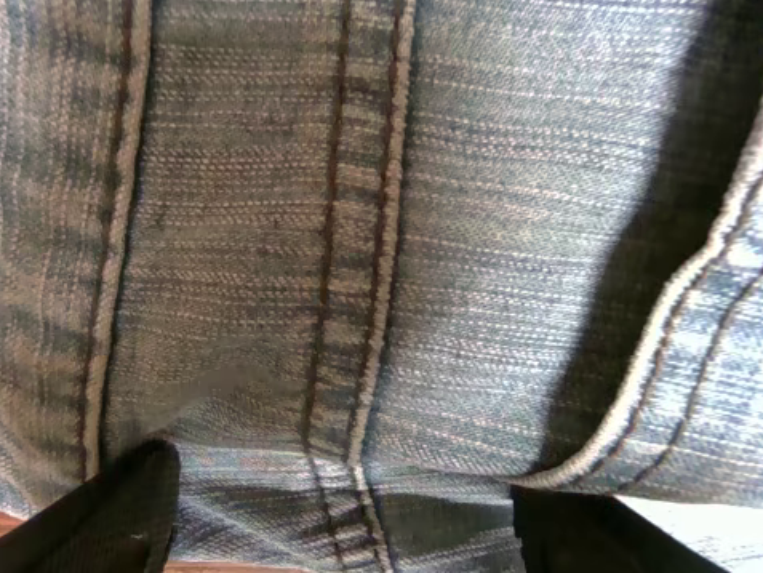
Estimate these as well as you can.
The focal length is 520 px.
What is the remaining forward travel for the fingers to reach the stitched hem at (115, 236)? (Unit: cm) Just the number.
Answer:
0.8
Is the robot's tool lined up with the denim at (410, 245), allowing 2.3cm of error?
Answer:
No
right of the claw: the stitched hem at (115, 236)?
Answer:
No
